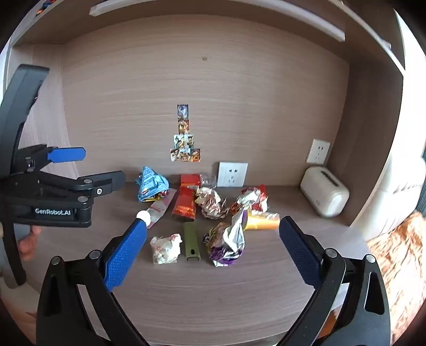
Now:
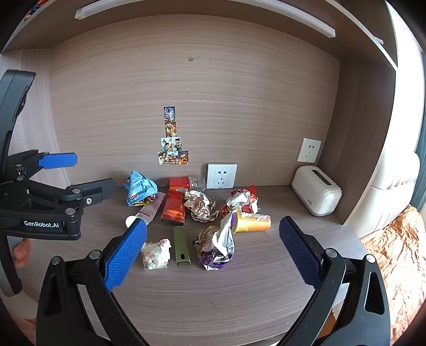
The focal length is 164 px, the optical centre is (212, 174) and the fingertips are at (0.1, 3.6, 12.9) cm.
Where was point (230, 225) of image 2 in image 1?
[241, 221]
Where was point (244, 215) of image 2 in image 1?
[253, 213]
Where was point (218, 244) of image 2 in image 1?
[229, 239]
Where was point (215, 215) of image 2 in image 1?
[226, 212]
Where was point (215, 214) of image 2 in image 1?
[226, 211]
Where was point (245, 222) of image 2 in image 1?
[255, 220]
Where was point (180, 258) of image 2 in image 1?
[190, 254]
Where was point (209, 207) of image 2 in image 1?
[219, 204]
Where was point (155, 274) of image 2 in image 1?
[163, 269]
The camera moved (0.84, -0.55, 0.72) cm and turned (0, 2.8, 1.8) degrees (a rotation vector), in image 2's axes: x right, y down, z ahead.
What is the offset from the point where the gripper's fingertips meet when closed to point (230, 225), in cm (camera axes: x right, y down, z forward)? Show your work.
Same point in image 1: (241, 221)
Lens distortion: small
With the camera's turn undone = (241, 221) rotated by (0, -2.8, -1.8) degrees = (234, 220)
Disparity in y = 220 - 225 = -5 px, too small to triangulate
Estimated depth ≈ 28.7 cm
Right of the camera ≈ 3.3 cm
Down from the camera ≈ 9.2 cm
From the fingertips = (right, down, depth) - fingertips = (3.3, 9.2, 28.7) - (0.1, 3.6, 12.9) = (3.2, 5.6, 15.8) cm
Between the fingers? no
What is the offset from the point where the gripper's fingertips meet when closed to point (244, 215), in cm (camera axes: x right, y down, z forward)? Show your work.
Same point in image 1: (253, 213)
Lens distortion: small
With the camera's turn undone = (253, 213) rotated by (0, -2.8, -1.8) degrees = (246, 211)
Disparity in y = 211 - 215 = -4 px, too small to triangulate
Estimated depth ≈ 34.1 cm
Right of the camera ≈ 6.7 cm
Down from the camera ≈ 8.7 cm
From the fingertips = (right, down, depth) - fingertips = (6.7, 8.7, 34.1) - (0.1, 3.6, 12.9) = (6.6, 5.1, 21.2) cm
Between the fingers? no
